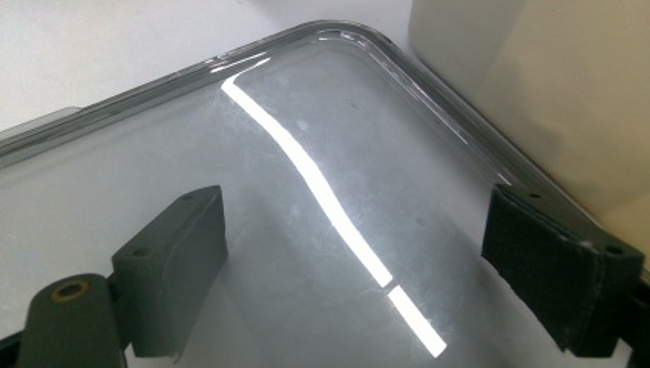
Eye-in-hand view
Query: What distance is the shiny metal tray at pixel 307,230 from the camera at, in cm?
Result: roughly 10.9 cm
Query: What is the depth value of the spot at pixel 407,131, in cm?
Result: roughly 12.9 cm
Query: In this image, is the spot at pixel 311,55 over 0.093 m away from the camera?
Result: yes
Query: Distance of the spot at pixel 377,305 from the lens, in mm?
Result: roughly 98 mm
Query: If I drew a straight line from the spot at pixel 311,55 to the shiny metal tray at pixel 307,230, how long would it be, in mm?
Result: roughly 81 mm
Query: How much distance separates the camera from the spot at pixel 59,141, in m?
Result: roughly 0.122 m
